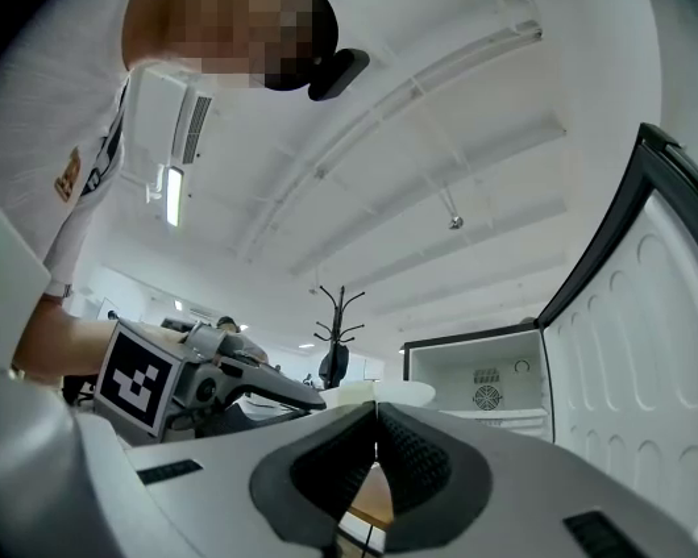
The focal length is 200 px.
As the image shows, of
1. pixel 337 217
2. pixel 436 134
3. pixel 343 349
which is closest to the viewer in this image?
pixel 343 349

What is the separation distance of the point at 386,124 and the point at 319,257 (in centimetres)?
338.0

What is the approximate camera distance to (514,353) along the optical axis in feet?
1.777

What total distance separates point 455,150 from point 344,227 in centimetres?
250.6

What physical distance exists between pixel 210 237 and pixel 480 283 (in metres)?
6.951

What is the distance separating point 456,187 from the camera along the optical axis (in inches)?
117.48

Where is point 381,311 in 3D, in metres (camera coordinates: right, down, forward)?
(1.025, 1.030, 6.254)

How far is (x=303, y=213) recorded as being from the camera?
4033 mm

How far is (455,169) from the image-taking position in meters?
2.755

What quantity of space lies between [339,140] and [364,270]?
3124 mm

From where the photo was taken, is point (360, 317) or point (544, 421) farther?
point (360, 317)

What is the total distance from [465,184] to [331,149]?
2226 millimetres

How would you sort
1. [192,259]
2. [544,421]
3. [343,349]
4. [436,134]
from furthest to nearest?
[192,259] > [436,134] > [343,349] > [544,421]

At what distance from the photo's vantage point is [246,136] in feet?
8.891

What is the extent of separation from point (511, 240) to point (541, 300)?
2.723 meters

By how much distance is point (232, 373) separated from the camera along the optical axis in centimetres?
15.8

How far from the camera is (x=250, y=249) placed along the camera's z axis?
4.971 metres

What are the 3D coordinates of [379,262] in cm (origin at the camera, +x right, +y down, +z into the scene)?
(75.1, -41.1, 485.1)

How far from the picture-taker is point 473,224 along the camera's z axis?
345.5cm

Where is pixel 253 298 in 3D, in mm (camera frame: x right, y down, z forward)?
(-2908, 535, 5843)

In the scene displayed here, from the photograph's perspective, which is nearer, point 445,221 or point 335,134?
point 335,134

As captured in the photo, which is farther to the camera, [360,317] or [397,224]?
[360,317]

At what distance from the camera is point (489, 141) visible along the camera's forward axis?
2.250m
